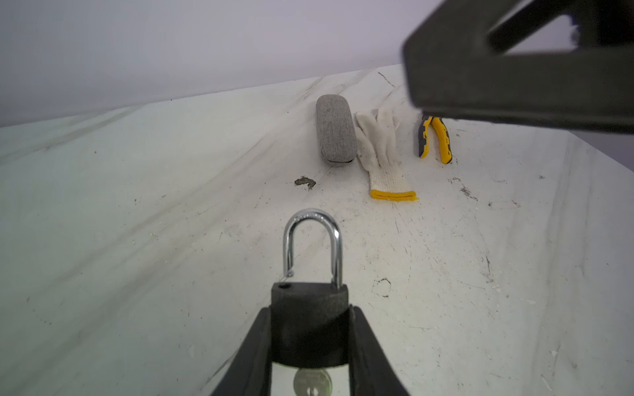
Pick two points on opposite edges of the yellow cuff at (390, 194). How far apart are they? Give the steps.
Actual span ≈ 6.8 cm
Endpoints: (370, 194), (416, 196)
Span in the image = √((416 − 370)² + (196 − 194)²) = 46 px
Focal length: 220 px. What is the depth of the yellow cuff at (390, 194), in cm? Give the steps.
Distance = focal length × actual span / span in the image = 220 × 6.8 / 46 = 32.5 cm
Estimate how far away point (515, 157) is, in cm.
40.7
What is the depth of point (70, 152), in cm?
34.1
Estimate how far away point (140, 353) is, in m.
0.206
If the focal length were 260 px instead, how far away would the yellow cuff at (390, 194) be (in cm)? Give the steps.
Distance = focal length × actual span / span in the image = 260 × 6.8 / 46 = 38.4 cm
